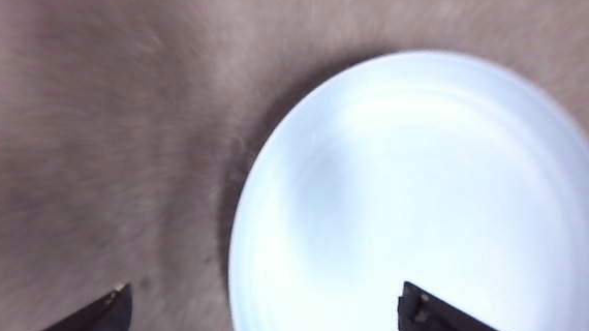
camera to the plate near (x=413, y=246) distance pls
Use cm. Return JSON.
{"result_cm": 23.3}
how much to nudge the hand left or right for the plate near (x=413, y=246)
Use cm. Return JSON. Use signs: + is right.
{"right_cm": 7.3}
